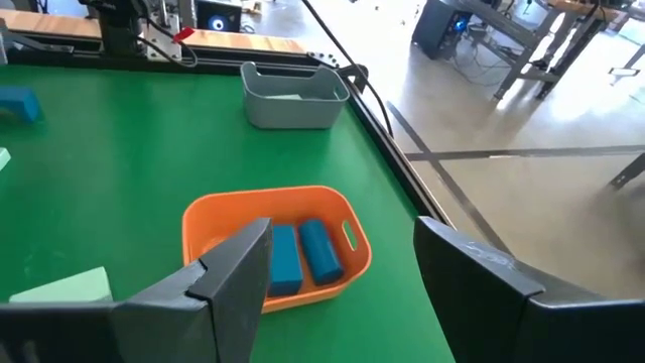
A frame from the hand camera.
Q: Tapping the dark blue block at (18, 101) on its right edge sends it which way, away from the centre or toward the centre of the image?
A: away from the centre
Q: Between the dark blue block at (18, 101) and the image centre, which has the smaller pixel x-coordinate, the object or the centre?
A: the object
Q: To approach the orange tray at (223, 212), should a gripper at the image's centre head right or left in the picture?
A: left
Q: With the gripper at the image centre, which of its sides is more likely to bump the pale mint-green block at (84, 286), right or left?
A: left
